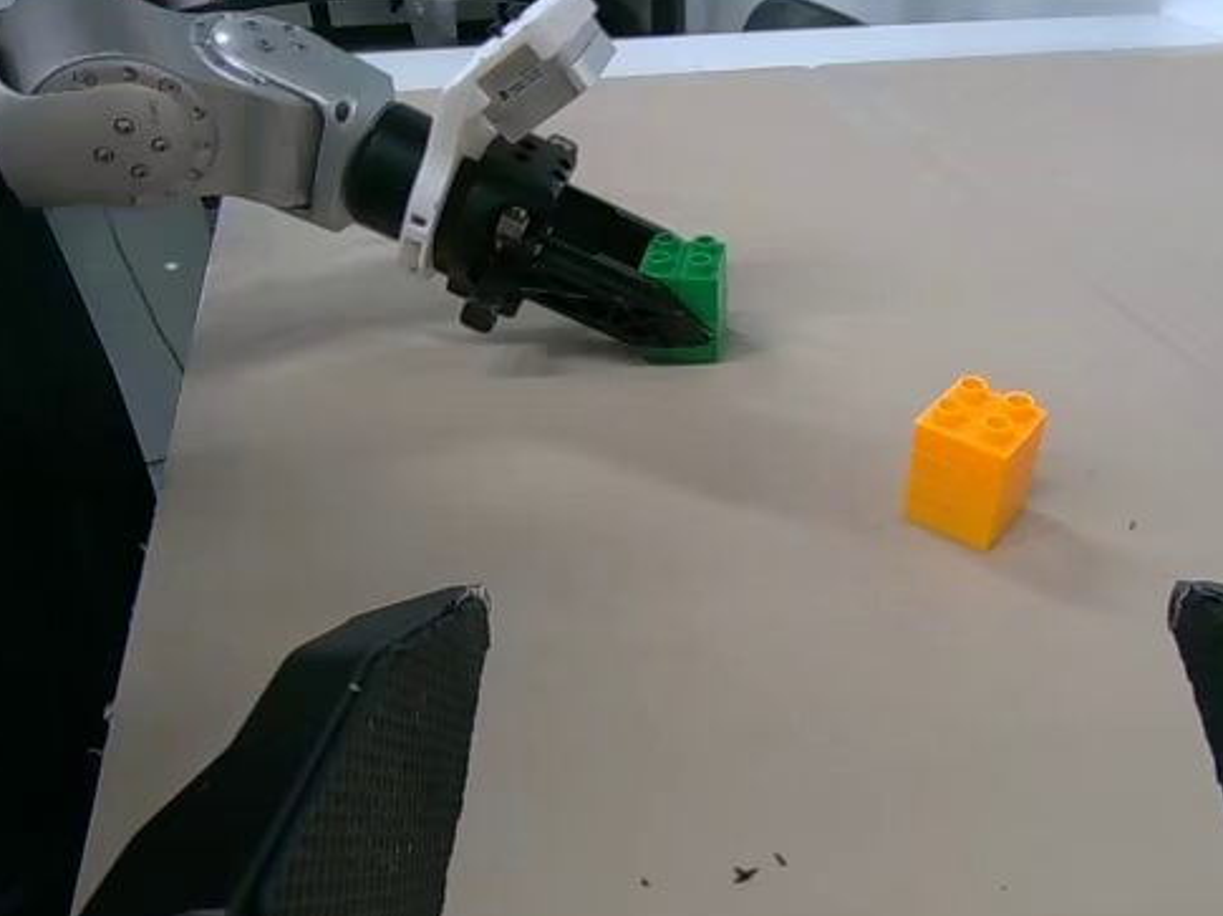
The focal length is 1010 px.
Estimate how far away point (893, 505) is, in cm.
33.3
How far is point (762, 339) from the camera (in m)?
0.416
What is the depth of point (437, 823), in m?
0.085
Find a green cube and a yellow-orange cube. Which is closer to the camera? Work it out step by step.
Green cube: pixel (684, 276), depth ≈ 38.7 cm
Yellow-orange cube: pixel (979, 458), depth ≈ 30.0 cm
Compare the depths: 30.0 < 38.7
Closer: yellow-orange cube
